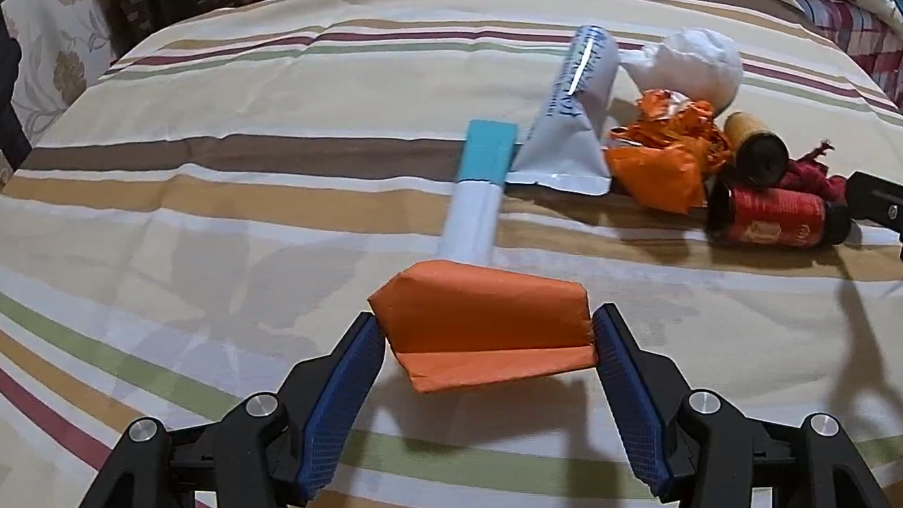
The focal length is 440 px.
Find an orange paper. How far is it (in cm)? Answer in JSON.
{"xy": [458, 323], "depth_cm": 11.1}
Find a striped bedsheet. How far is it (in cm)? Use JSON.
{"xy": [201, 227], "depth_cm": 17.6}
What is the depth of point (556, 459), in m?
0.11
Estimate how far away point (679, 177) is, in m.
0.15
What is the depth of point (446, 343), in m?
0.11
